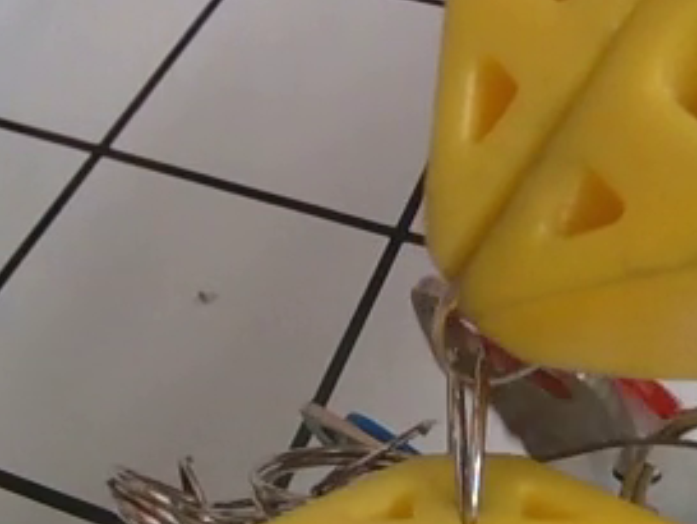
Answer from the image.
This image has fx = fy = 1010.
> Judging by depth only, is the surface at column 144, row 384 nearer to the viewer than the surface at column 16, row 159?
yes
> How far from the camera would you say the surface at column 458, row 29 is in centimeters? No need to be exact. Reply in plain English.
About 8 centimeters from the camera.
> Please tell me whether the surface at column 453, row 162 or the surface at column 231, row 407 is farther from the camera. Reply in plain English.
The surface at column 231, row 407 is further away.
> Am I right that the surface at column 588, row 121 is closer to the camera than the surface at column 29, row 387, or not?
yes
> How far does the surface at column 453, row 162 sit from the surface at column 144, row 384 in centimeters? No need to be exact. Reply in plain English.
Estimated: 21 centimeters.
